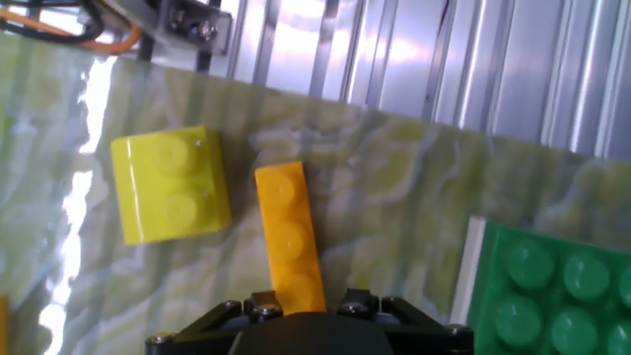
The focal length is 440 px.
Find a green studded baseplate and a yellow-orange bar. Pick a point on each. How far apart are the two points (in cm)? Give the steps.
Green studded baseplate: pixel (550, 309), depth ≈ 24.8 cm
Yellow-orange bar: pixel (281, 186), depth ≈ 26.9 cm
Gap in the image plane ≈ 16.5 cm
Depth gap = 26.9 - 24.8 = 2.1 cm
Total distance = sqrt(gap in the image plane^2 + depth gap^2) = sqrt(16.5^2 + 2.1^2) = 16.6 cm
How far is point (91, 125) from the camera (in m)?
0.304
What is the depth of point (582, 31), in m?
0.311
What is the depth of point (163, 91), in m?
0.305
